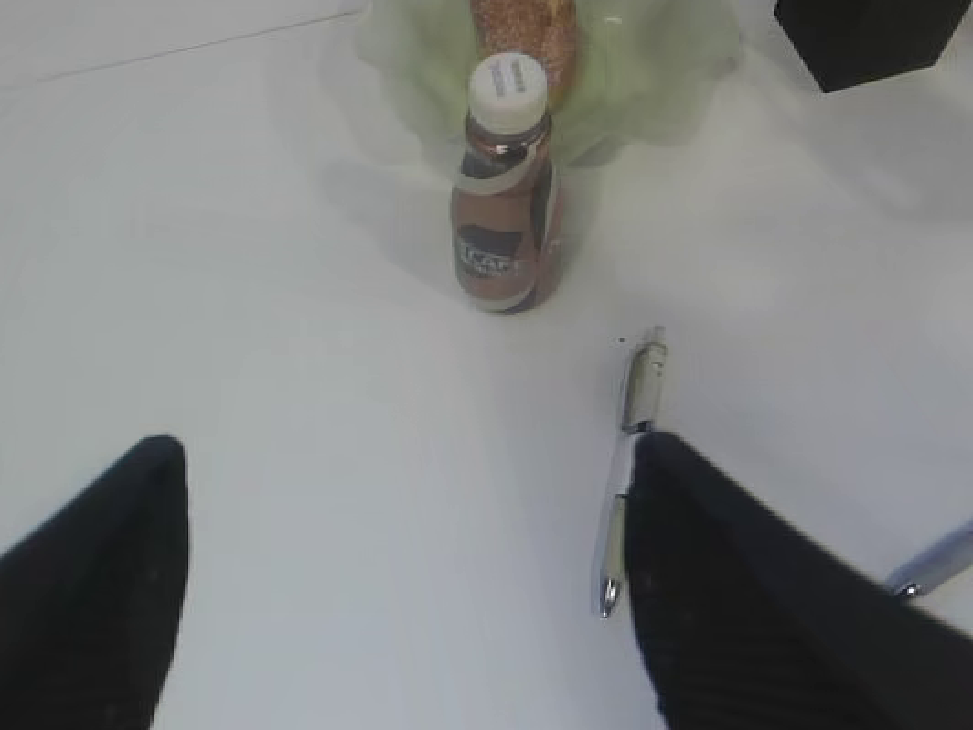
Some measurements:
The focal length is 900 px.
To be level with the bottle, the gripper must still advance 28.6 cm.
In the gripper's forward direction, the gap from the tips to the pen at (646, 368) measures 30.8 cm.
The lateral offset of the bottle from the gripper fingertips is 4.9 cm to the right.
The horizontal offset in the image from the tool tip to the pen at (646, 368) is 12.7 cm to the right.
